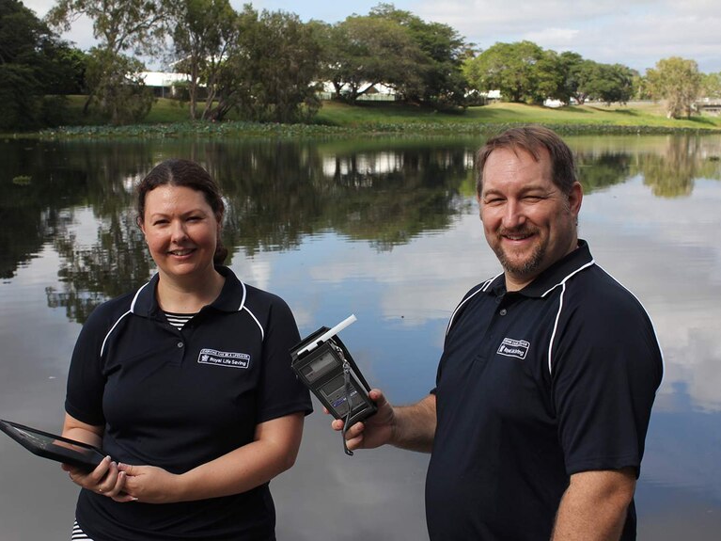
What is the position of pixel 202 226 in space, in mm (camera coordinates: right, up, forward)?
(-529, 148, 2881)

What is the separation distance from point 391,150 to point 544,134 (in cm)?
4097

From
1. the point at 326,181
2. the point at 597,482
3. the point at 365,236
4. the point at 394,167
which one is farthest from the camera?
the point at 394,167

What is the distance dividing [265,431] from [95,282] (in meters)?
7.97

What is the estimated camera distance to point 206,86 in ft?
223

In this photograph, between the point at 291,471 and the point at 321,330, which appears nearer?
the point at 321,330

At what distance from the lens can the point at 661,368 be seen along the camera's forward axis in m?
2.23

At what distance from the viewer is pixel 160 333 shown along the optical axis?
9.26ft

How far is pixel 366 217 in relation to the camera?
654 inches

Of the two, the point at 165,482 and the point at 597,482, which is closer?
the point at 597,482

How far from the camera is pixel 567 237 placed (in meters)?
2.50

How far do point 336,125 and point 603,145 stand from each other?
25.8 meters

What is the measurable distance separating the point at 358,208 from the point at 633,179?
1127 cm

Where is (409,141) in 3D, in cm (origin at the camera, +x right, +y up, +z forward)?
(303, 799, 5363)

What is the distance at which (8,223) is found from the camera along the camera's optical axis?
50.8 ft

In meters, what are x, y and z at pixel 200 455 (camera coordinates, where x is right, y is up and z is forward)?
(-0.51, -0.59, 2.75)

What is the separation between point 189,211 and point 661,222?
14.4 metres

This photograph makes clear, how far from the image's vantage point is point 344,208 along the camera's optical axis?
18075 mm

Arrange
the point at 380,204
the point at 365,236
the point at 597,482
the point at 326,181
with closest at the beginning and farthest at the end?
the point at 597,482
the point at 365,236
the point at 380,204
the point at 326,181

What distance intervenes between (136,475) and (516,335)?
1.20 metres

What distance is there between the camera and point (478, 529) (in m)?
2.41

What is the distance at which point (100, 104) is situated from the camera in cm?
5791
